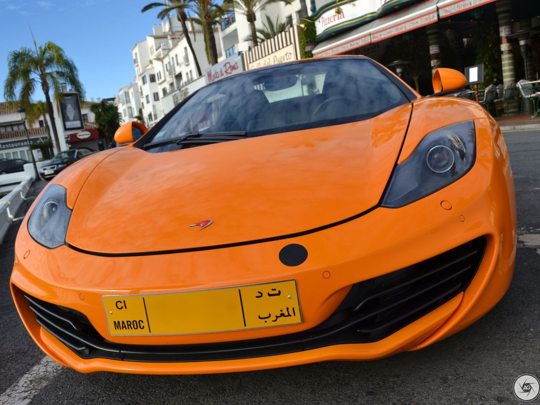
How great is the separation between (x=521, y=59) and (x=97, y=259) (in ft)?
58.1

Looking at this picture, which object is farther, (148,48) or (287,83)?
(148,48)

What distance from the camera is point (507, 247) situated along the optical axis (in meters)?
1.52

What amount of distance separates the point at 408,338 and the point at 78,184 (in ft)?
4.61

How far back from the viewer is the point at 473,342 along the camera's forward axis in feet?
5.46

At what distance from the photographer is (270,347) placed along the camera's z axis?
1.40 m

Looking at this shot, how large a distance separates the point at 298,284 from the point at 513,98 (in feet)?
45.6

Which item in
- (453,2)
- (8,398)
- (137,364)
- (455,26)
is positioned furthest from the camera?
(455,26)

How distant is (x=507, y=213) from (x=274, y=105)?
1319mm

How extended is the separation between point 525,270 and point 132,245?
1675mm

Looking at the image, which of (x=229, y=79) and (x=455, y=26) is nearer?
(x=229, y=79)

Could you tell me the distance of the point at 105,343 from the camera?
156 cm

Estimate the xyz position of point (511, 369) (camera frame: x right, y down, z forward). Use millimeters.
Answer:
(697, 482, 1481)

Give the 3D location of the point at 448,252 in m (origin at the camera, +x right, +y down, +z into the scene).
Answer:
(0.50, 0.14, 1.45)

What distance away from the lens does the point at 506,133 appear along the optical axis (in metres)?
9.67

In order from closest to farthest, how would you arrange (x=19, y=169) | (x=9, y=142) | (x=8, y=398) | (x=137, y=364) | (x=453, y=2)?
(x=137, y=364) < (x=8, y=398) < (x=453, y=2) < (x=19, y=169) < (x=9, y=142)

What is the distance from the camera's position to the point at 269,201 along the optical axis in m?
1.63

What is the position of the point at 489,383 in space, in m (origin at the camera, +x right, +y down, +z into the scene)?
(0.61, 0.51, 1.44)

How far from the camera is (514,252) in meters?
1.59

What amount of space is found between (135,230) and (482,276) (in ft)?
3.45

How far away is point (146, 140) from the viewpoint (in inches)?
106

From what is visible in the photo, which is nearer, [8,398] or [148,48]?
[8,398]

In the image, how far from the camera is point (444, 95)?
2.69 metres
